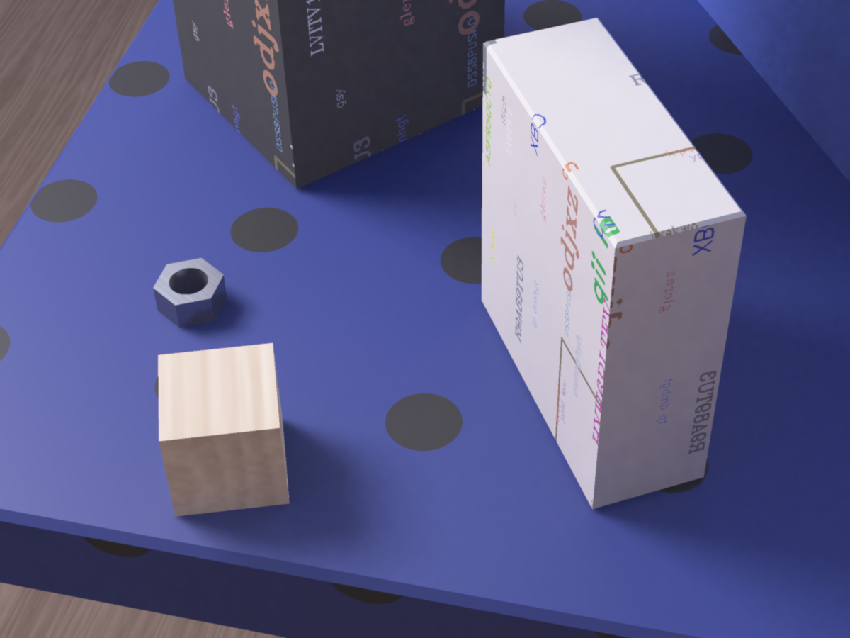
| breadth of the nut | 1.8 cm. |
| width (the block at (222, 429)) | 2.7 cm. |
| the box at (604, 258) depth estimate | 31.0 cm. |
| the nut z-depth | 41.3 cm. |
